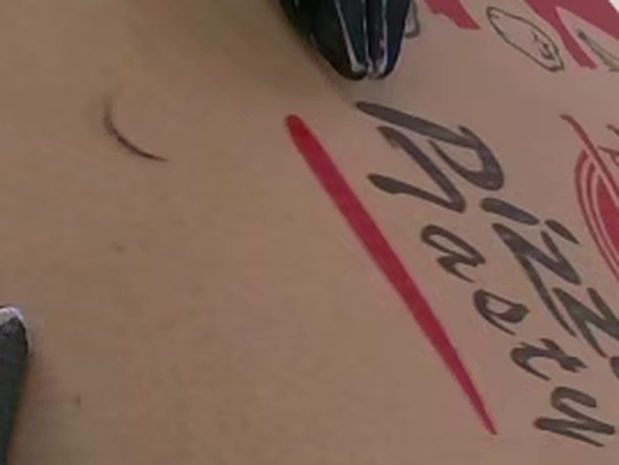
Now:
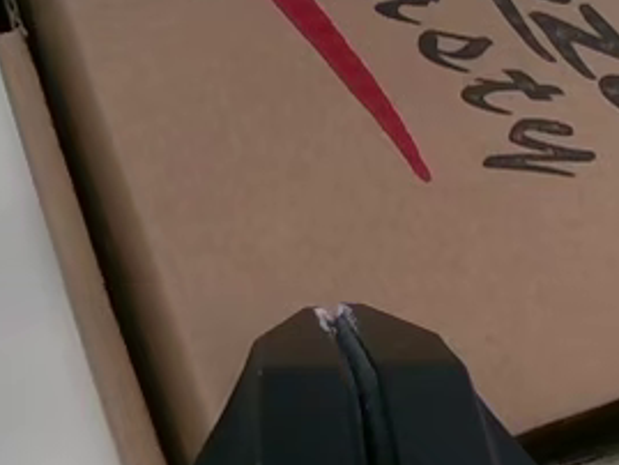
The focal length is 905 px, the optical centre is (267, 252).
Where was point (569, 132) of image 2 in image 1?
[594, 404]
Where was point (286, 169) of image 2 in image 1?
[380, 405]
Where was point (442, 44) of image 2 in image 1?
[491, 305]
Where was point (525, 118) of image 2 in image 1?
[560, 386]
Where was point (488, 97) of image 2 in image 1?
[531, 361]
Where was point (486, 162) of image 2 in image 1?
[536, 423]
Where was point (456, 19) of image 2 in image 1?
[499, 283]
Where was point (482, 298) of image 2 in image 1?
out of view
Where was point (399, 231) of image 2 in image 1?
out of view
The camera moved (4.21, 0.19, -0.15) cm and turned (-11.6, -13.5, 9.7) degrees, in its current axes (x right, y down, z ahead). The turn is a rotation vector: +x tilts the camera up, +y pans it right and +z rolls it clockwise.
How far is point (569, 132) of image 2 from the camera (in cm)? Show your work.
In image 1: (594, 404)
Lens distortion: small
With the camera's turn undone = (594, 404) rotated by (11.6, 13.5, -9.7) degrees = (867, 143)
Disparity in x = 867 - 569 = 298 px
Pixels from centre = 867 - 267 = 600 px
Depth = (focal length · move right - pixels from centre · move ahead) / disparity = (905 · 4.21 - 600 · (-0.15)) / 298 = (3810.05 - (-90)) / 298 = 3900.05 / 298 = 13.1 cm
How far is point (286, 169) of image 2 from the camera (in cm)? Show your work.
In image 1: (380, 405)
Lens distortion: small
With the camera's turn undone = (380, 405) rotated by (11.6, 13.5, -9.7) degrees = (615, 183)
Disparity in x = 615 - 286 = 329 px
Pixels from centre = 615 - 267 = 348 px
Depth = (focal length · move right - pixels from centre · move ahead) / disparity = (905 · 4.21 - 348 · (-0.15)) / 329 = (3810.05 - (-52.2)) / 329 = 3862.25 / 329 = 11.7 cm
